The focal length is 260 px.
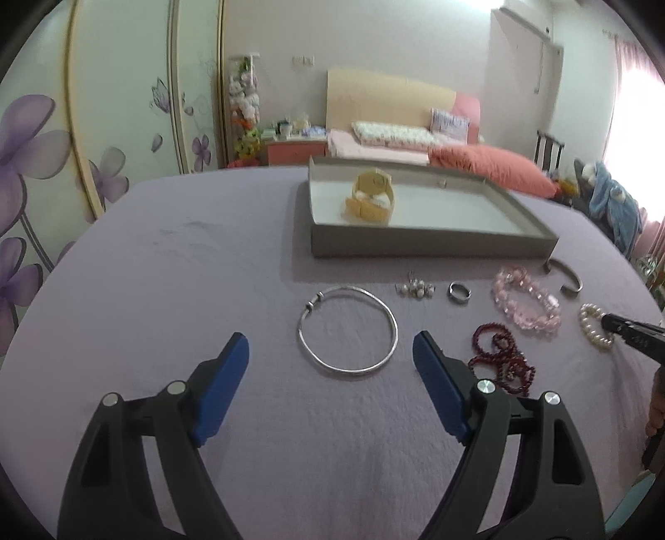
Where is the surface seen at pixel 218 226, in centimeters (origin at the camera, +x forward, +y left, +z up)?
(27.2, 13.1, 5.2)

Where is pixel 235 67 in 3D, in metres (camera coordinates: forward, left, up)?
(1.427, 0.764, 1.615)

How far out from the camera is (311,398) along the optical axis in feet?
0.454

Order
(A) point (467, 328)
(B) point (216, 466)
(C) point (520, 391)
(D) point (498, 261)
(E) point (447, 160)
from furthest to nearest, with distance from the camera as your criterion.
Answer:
(E) point (447, 160)
(D) point (498, 261)
(A) point (467, 328)
(C) point (520, 391)
(B) point (216, 466)

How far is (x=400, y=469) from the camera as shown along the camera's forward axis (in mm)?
105

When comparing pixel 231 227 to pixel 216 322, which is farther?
pixel 231 227

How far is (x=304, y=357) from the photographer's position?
0.160 m

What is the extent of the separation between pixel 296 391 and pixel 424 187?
37.5 centimetres

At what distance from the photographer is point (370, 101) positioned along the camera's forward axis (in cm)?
180.1

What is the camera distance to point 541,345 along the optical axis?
0.164 metres

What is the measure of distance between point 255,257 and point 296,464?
18.0 cm

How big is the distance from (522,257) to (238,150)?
213.9 centimetres

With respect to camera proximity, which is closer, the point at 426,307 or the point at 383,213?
the point at 426,307

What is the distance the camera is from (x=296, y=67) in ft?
5.259

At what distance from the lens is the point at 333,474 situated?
103 millimetres

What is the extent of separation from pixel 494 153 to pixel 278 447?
1610 millimetres

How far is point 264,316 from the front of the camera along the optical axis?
183 mm

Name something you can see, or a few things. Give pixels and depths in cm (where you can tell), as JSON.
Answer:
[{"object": "grey tray", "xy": [432, 239], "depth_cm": 23.1}, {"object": "thin silver bangle", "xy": [348, 330]}, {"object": "ring", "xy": [459, 292]}, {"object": "small pearl stud", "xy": [418, 288], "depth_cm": 20.9}, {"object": "yellow band", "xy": [371, 197]}]
